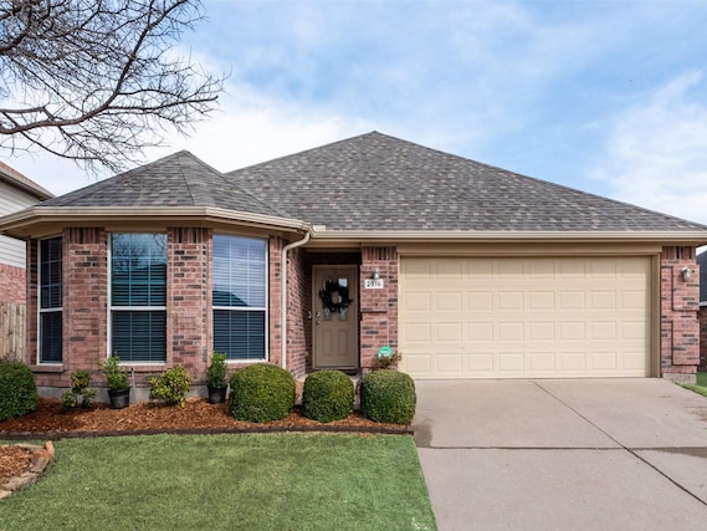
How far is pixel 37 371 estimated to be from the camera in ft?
24.5

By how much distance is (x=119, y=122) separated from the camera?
5.62m

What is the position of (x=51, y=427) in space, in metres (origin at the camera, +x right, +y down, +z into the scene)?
(-3.74, 2.00, 6.17)

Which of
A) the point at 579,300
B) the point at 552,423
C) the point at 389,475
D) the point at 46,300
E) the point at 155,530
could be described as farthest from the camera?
the point at 579,300

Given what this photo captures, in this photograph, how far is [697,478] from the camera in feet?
15.9

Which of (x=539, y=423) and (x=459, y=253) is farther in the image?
(x=459, y=253)

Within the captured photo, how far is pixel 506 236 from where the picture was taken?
8.81m

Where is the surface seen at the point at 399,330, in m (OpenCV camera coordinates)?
(0.84, 1.18, 9.06)

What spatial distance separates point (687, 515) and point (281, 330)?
5.54m

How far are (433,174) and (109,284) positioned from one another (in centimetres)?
716

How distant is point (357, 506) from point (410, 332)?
5.14 meters

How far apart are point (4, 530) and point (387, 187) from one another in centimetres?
845

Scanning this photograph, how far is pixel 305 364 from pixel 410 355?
7.03ft

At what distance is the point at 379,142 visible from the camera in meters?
13.2

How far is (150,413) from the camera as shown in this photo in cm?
652

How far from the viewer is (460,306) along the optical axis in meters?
9.13

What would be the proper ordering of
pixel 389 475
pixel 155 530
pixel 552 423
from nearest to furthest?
pixel 155 530 < pixel 389 475 < pixel 552 423

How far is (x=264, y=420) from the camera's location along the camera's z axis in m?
6.20

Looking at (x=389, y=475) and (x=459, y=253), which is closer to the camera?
(x=389, y=475)

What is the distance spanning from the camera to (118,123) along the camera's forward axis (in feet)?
18.4

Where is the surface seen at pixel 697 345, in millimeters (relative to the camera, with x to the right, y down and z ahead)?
(6220, 1435, 8912)

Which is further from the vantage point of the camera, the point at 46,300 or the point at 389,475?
the point at 46,300

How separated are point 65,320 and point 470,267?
6.69m
